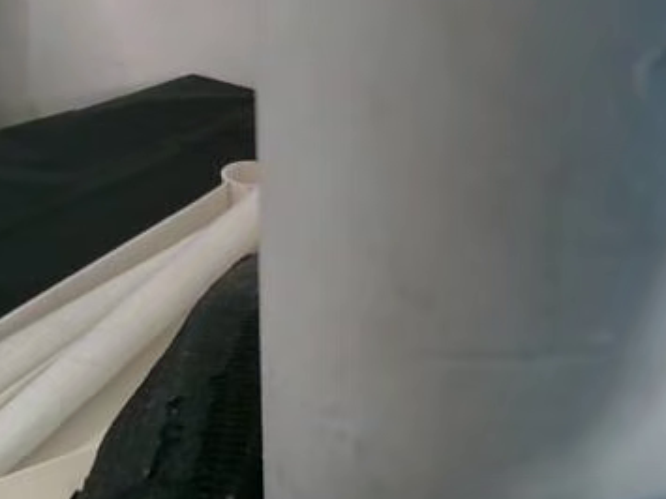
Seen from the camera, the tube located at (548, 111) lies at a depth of 5.0 cm.
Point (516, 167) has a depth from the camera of 5.2 cm.
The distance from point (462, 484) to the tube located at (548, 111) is 3.0 cm.
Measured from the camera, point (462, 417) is 6.0 cm away.
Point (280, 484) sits 6.2 cm from the camera.
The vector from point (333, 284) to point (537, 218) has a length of 1.7 cm.
